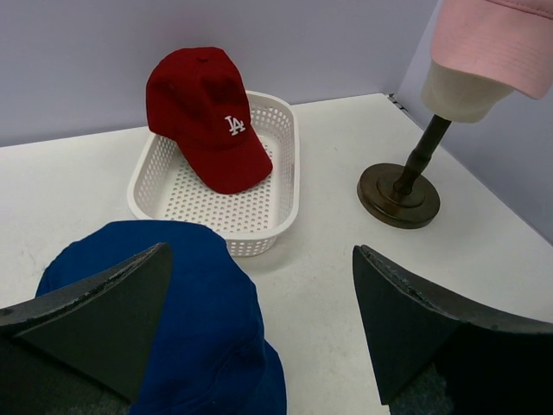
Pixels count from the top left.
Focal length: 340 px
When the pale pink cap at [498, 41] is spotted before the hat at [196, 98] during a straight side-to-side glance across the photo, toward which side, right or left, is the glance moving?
Left.
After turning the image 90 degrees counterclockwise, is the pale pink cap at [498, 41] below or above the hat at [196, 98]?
Above.
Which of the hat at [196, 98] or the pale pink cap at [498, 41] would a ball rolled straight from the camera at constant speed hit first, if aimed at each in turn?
The pale pink cap.
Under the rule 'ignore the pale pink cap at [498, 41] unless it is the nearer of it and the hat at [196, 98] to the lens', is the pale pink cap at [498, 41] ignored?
No.
